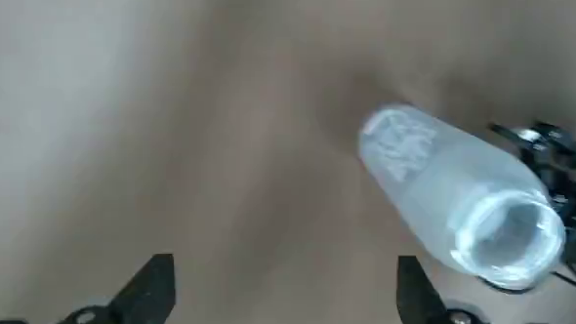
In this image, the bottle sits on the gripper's right.
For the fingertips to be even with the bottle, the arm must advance 0.083 m.
